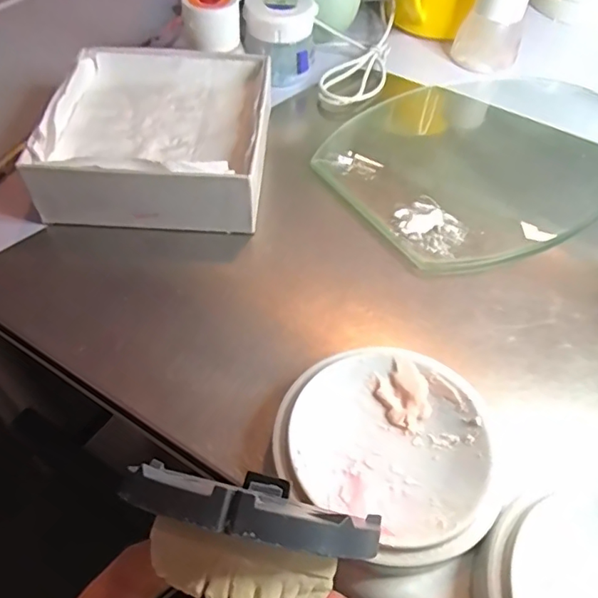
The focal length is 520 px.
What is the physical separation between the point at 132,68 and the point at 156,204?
12.1cm

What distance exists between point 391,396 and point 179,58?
0.873 feet

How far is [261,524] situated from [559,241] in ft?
0.889

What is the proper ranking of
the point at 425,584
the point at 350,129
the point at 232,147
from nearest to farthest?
the point at 425,584 → the point at 232,147 → the point at 350,129

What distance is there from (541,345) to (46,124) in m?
0.290

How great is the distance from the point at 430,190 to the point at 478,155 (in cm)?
5.9

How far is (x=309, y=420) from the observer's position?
21.2 cm

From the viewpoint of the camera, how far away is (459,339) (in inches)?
10.34

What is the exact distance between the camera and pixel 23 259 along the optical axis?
0.955 feet

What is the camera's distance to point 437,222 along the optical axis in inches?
12.13

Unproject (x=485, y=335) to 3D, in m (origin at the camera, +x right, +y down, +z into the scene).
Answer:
(0.094, 0.019, 0.265)

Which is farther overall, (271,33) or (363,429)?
(271,33)

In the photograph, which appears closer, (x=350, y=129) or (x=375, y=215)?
(x=375, y=215)

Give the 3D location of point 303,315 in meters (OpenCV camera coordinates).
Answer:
(0.002, 0.009, 0.270)

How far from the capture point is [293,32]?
0.383 m

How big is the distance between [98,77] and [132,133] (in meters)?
0.064

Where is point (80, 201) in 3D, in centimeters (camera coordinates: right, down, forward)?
(-12.1, -5.3, 28.9)

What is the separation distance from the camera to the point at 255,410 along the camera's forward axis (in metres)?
0.232

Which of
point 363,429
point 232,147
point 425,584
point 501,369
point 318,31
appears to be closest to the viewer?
point 425,584

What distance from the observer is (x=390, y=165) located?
0.344 m

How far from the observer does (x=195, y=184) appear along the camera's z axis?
0.278 metres

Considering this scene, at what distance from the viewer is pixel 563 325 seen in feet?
0.895

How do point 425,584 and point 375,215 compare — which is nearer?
point 425,584
